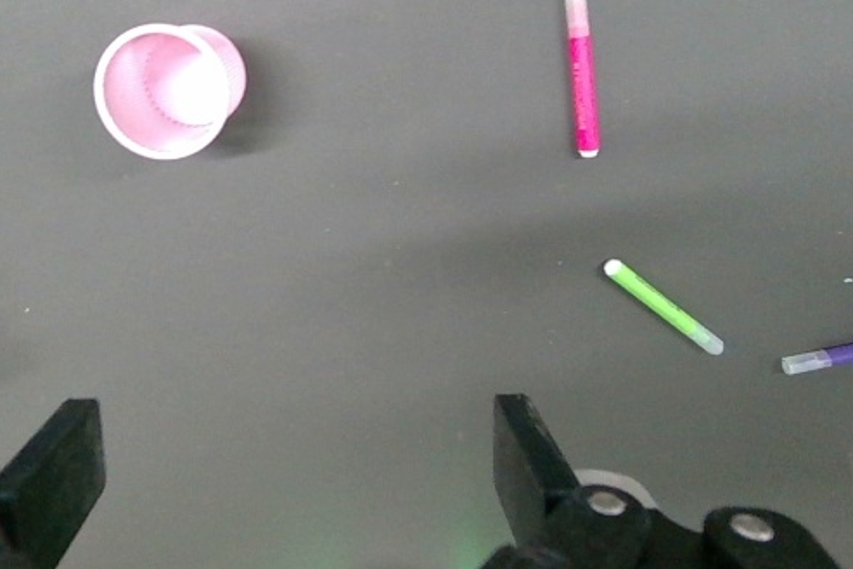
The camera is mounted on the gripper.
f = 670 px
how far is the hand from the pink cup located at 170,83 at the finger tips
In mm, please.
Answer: That's about 419 mm.
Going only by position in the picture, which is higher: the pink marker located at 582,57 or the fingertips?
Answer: In the picture, the pink marker located at 582,57 appears higher than the fingertips.
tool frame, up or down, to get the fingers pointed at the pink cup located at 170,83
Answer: In the gripper's own frame, pointing straight at the pink cup located at 170,83 requires the gripper to move up.
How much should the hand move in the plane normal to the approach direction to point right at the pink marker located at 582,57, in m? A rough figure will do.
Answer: In gripper coordinates, pointing the fingers straight at the pink marker located at 582,57 calls for a shift of 0.20 m to the right and 0.13 m up.
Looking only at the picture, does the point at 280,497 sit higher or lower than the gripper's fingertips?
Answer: In the picture, the point at 280,497 appears lower than the gripper's fingertips.
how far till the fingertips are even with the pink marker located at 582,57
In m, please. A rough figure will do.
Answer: About 0.38 m, forward only.
